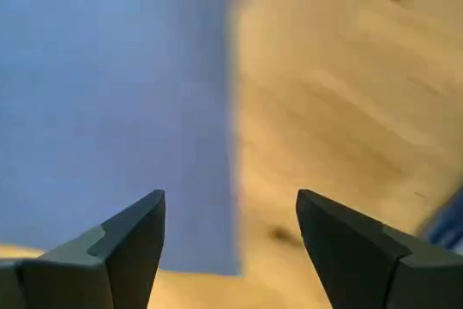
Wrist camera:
### How far does the blue sheet seen at <83, 110> sit from the gripper fingertips?
About 9.5 cm.

